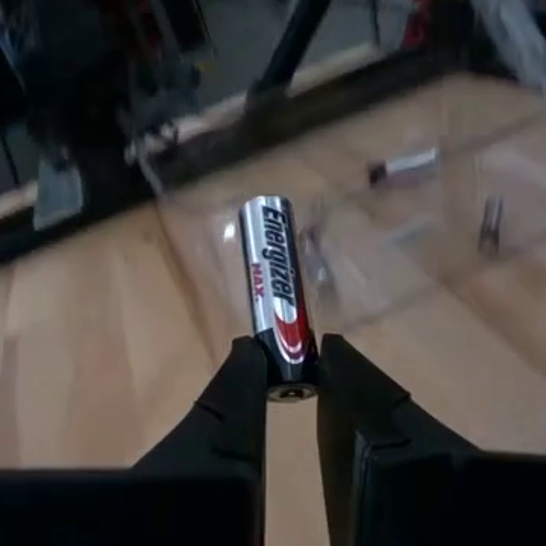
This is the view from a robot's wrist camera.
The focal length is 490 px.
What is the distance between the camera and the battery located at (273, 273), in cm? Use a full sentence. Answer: The camera sees the battery located at (273, 273) at a depth of 10.9cm.
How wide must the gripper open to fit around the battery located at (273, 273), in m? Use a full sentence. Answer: The battery located at (273, 273) is approximately 0.012m in width.
